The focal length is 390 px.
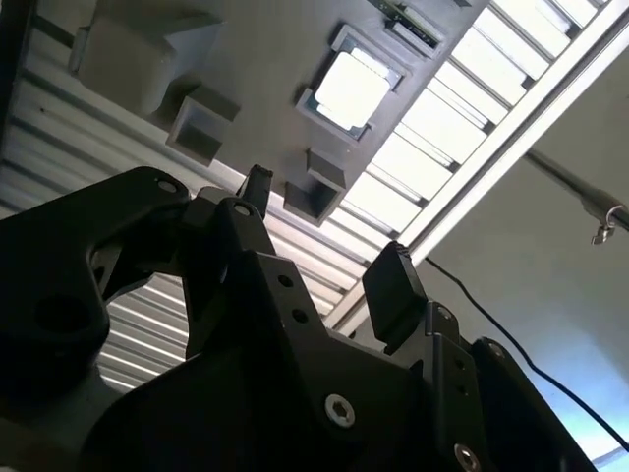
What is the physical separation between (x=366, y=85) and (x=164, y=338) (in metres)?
0.335

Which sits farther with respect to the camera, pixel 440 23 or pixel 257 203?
pixel 440 23

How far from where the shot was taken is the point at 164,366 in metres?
0.447

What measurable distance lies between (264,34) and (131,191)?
214 millimetres

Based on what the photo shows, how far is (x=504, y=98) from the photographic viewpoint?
0.970ft

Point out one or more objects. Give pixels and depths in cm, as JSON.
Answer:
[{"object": "cpu", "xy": [351, 90], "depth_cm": 27.0}]

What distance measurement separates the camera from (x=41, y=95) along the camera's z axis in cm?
28.9

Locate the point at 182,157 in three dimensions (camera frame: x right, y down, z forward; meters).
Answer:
(-0.107, -0.063, 0.316)

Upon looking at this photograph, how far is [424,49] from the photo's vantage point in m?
0.248

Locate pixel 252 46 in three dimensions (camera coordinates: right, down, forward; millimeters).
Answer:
(-43, -131, 268)

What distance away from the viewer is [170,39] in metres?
0.164

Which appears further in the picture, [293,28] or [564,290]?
[564,290]

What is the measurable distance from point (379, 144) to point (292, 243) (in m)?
0.121

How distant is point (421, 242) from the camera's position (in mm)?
362

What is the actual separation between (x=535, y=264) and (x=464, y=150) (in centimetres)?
129.5

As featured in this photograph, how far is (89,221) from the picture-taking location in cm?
7.8

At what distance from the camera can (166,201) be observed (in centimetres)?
9.7
